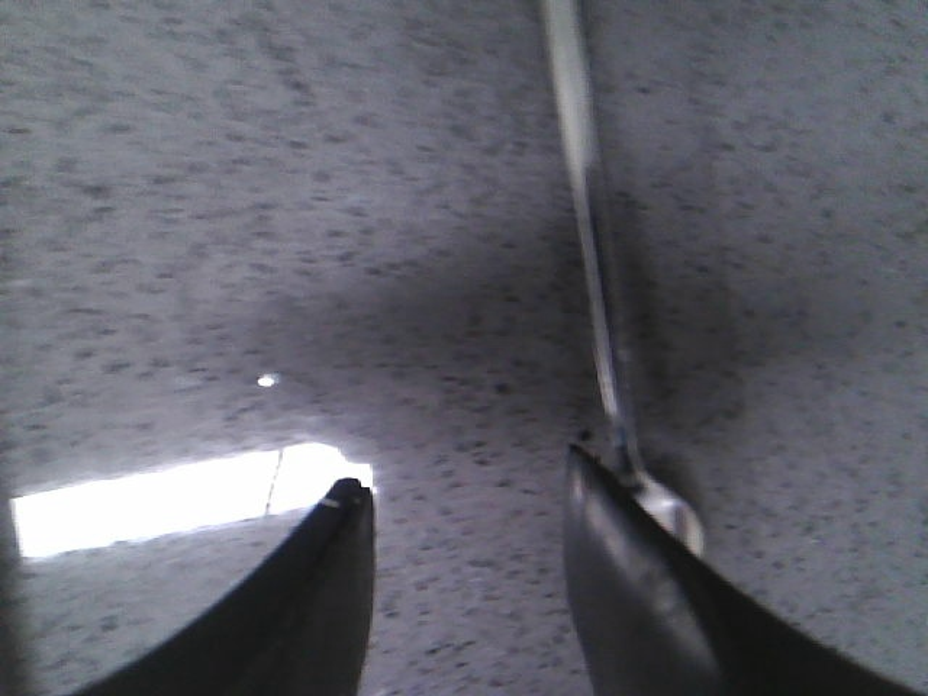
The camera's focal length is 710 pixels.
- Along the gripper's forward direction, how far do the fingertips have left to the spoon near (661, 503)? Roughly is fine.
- 7cm
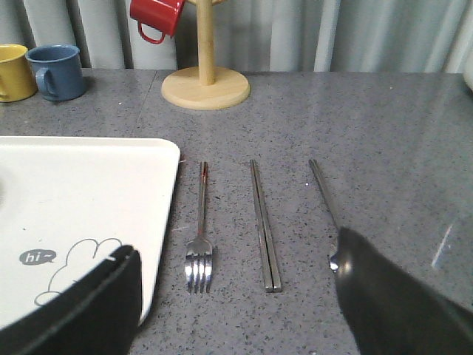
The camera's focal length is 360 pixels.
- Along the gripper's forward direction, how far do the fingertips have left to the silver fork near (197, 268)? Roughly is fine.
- 17cm
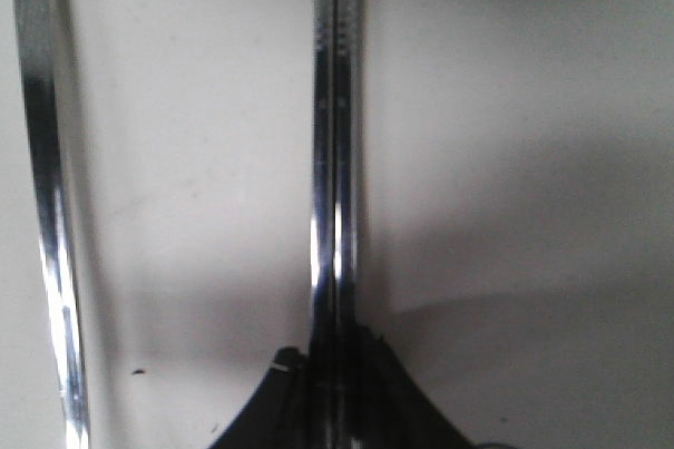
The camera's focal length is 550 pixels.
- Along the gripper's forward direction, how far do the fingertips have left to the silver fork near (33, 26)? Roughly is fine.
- 3cm
